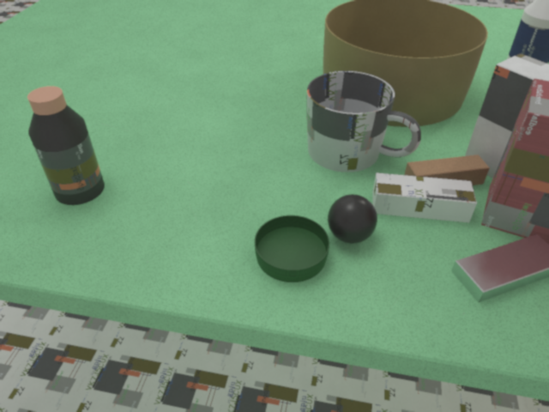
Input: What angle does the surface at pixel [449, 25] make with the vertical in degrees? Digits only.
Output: 1
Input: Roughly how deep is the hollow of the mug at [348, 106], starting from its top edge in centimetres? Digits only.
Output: 7.4
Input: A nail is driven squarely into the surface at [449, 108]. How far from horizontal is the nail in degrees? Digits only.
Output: 6
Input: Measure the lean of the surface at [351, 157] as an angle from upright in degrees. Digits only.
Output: 5
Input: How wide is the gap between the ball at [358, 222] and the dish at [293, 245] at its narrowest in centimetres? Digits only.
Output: 0.5
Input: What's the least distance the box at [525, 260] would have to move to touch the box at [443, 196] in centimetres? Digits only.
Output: 4.5
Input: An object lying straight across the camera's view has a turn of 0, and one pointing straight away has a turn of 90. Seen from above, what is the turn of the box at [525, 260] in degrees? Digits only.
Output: 21
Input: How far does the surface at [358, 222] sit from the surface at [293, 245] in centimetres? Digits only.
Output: 6.5
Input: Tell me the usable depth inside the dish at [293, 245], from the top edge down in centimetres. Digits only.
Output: 1.4
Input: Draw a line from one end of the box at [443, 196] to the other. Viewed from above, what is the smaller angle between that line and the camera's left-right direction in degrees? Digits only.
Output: 8
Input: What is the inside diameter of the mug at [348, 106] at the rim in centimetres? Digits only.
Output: 9.1
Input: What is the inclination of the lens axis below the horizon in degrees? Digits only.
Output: 42
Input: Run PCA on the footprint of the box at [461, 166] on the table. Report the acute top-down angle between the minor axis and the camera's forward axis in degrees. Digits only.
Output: 10
